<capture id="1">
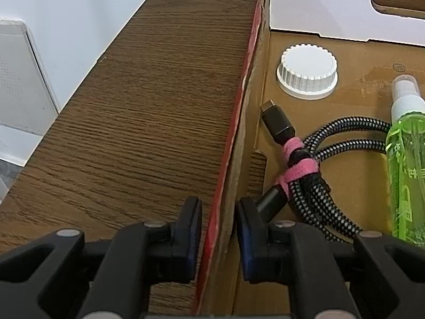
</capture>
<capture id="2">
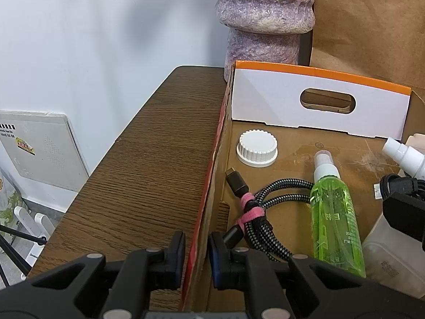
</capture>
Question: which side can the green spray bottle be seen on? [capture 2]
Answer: right

